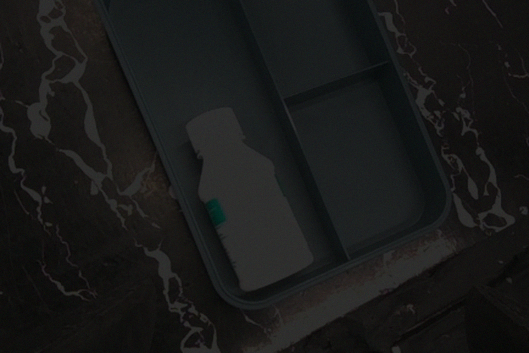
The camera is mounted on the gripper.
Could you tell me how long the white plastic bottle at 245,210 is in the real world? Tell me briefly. It comes to about 10.0 centimetres.
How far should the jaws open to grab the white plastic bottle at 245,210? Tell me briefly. 4.2 centimetres
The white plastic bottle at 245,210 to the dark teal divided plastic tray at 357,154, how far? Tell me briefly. Best guess: 9.6 centimetres.
